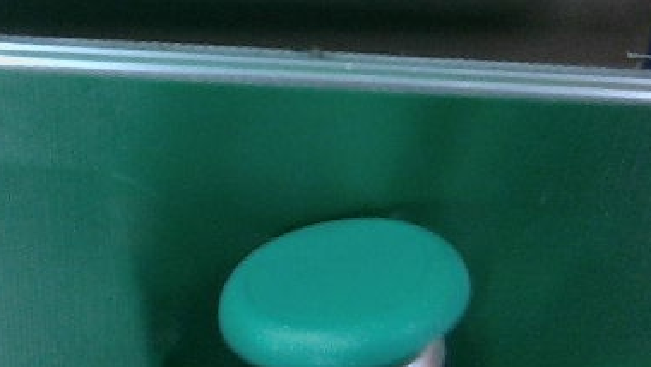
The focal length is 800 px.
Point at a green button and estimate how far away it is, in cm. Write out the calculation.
Location: (341, 299)
Edge pixels: (222, 323), (467, 274)
Size in the image = √((467 − 222)² + (323 − 274)²) = 250 px
Real size ≈ 4.2 cm
Distance from the camera = focal length × real size / size in the image = 800 × 4.2 / 250 = 13.4 cm
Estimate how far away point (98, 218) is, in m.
0.143
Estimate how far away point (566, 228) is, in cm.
14.4
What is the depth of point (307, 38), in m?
0.201
